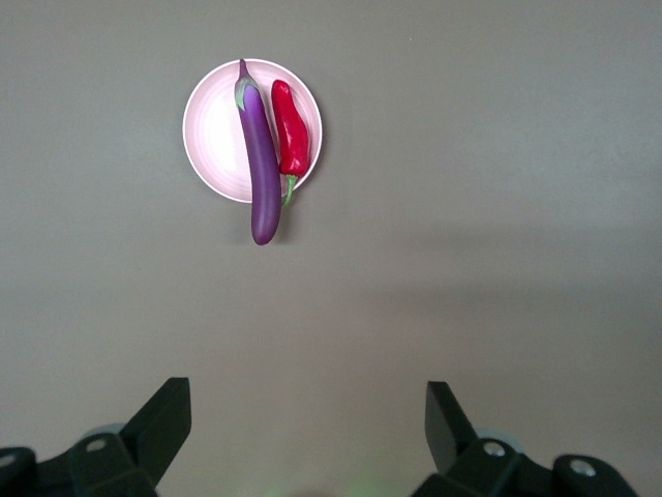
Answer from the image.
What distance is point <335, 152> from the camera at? about 595 millimeters
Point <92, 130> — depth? about 592 millimeters
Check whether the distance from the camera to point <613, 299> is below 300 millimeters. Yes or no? no
